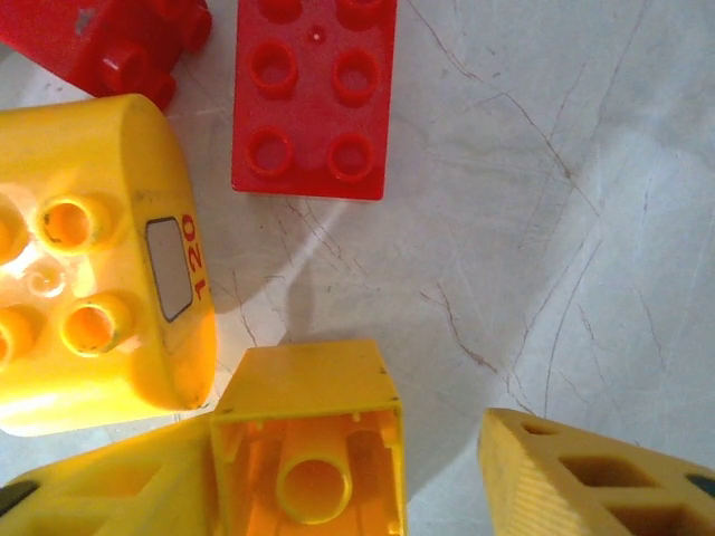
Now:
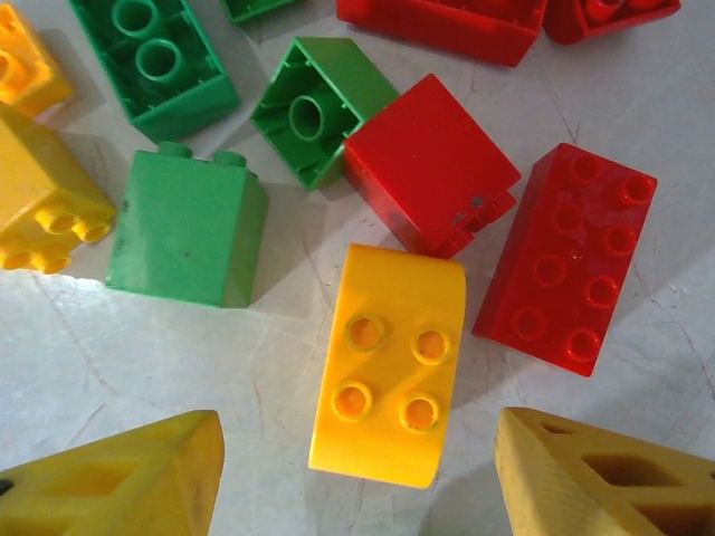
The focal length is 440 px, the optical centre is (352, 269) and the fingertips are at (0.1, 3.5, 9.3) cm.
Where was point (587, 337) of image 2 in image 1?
[357, 142]
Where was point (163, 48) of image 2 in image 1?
out of view
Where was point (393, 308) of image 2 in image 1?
[12, 191]
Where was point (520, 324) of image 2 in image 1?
[254, 157]
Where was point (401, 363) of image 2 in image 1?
[48, 265]
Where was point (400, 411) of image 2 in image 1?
[61, 332]
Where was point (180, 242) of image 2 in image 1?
out of view
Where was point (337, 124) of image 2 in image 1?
out of view
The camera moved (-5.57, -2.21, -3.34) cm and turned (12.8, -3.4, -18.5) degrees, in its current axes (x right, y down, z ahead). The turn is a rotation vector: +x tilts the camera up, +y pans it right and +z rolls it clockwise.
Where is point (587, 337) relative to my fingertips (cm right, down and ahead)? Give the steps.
Same point in image 1: (357, 142)
Lens distortion: small
Without the rotation = (357, 142) rotated by (-12.8, 3.4, 18.5) degrees = (406, 254)
Parallax in x = 406 - 587 = -181 px
Pixels from centre = 406 - 352 = 54 px
Depth = (focal length * move right - pixels from centre * move ahead) / parallax = (440 * (-5.57) - 54 * (-3.34)) / (-181) = (-2450.8 - (-180.36)) / (-181) = -2270.44 / (-181) = 12.5 cm
Right of the camera = (x - centre x) * depth / focal length = (587 - 352) * 12.5 / 440 = 6.7 cm
Down from the camera = (y - centre y) * depth / focal length = (337 - 269) * 12.5 / 440 = 1.9 cm
From the fingertips = (right, down, depth) - fingertips = (6.7, 1.9, 12.5) - (0.1, 3.5, 9.3) = (6.6, -1.6, 3.2) cm
Between the fingers? no
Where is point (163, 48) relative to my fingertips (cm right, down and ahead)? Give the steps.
Same point in image 1: out of view, so can't triangulate
Depth ~ 13.2 cm
Right of the camera = (x - centre x) * depth / focal length = (163 - 352) * 13.2 / 440 = -5.7 cm
Down from the camera = (y - centre y) * depth / focal length = (48 - 269) * 13.2 / 440 = -6.6 cm
From the fingertips = (right, down, depth) - fingertips = (-5.7, -6.6, 13.2) - (0.1, 3.5, 9.3) = (-5.8, -10.1, 3.9) cm
Between the fingers? no
